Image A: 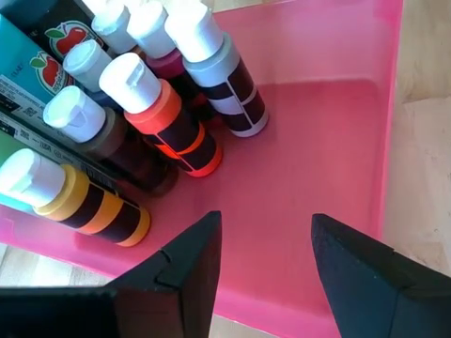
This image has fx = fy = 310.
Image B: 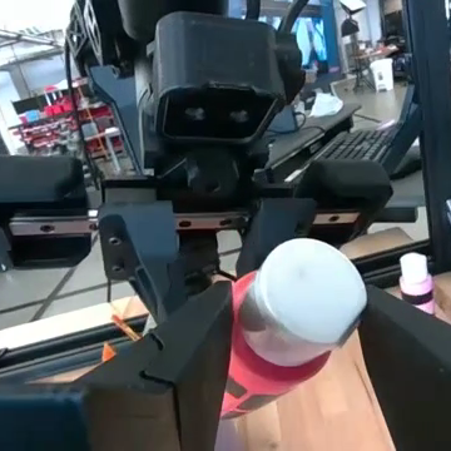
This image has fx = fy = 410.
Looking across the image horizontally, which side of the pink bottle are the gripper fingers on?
left

